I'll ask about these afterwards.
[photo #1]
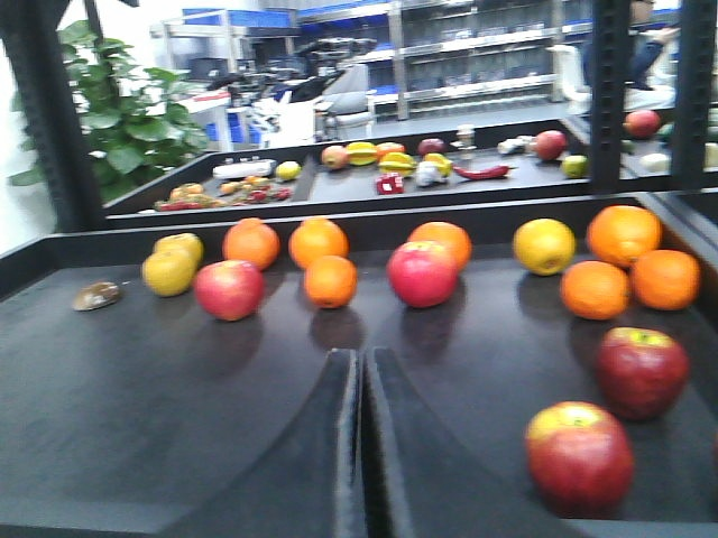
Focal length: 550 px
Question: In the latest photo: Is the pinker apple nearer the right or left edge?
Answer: left

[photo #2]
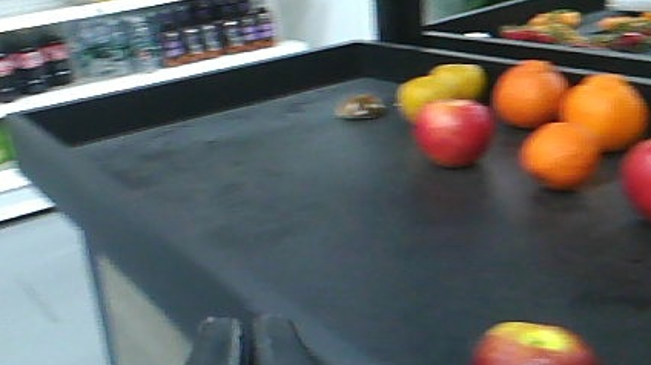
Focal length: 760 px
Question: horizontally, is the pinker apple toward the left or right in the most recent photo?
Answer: right

